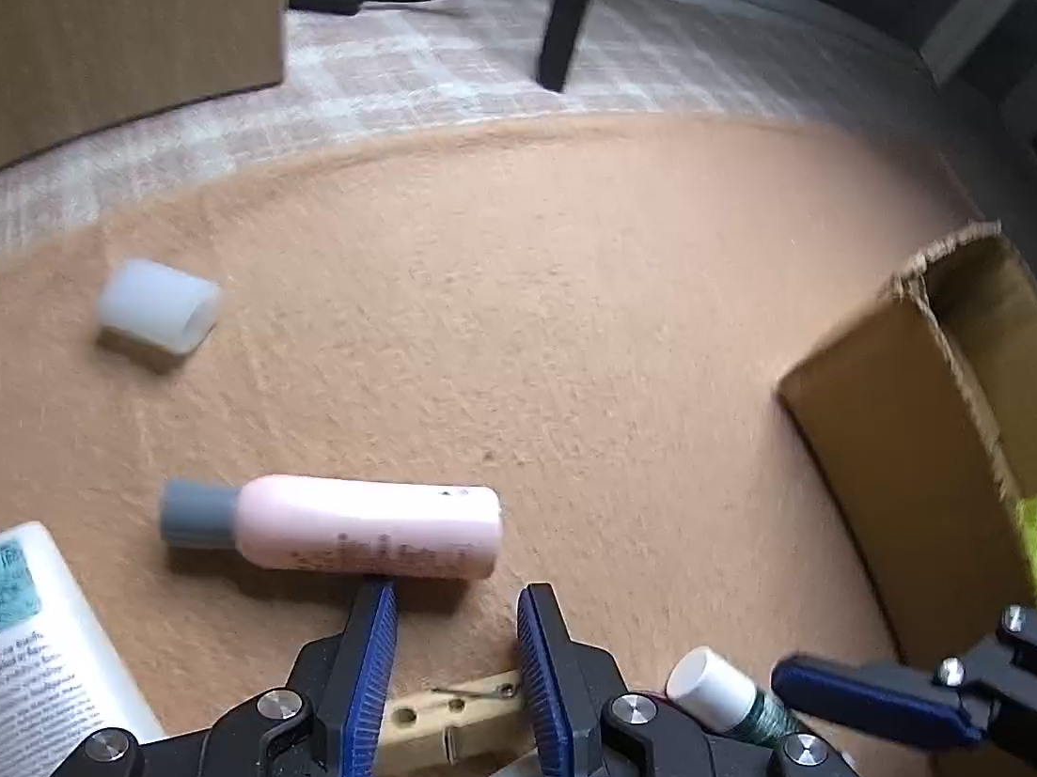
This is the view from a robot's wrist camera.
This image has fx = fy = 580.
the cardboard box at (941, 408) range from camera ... 105 mm
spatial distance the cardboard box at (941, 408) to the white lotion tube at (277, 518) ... 159 mm
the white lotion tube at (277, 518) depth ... 110 mm
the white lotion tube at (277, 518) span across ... 19 mm
